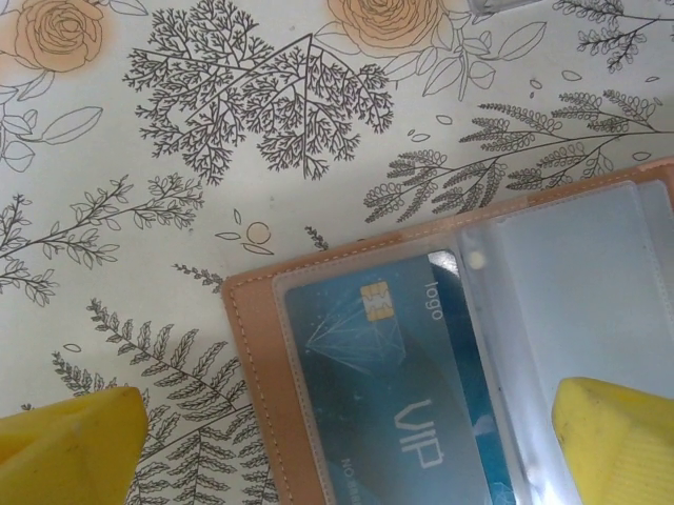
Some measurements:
Prompt: Guess how far the wallet is from the lens.
Response: I'd estimate 12.8 centimetres.

Prompt: Verify: TCP axis passes within 4 centimetres of the wallet. Yes or no?
Response: Yes.

